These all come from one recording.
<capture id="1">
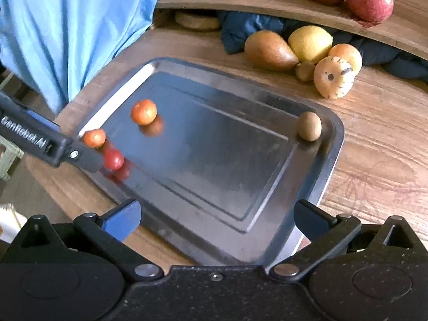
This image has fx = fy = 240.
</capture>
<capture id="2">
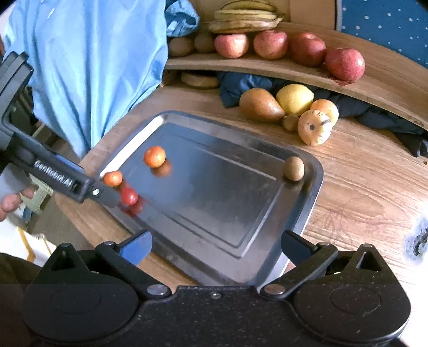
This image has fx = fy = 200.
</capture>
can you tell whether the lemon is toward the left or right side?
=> right
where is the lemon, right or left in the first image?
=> right
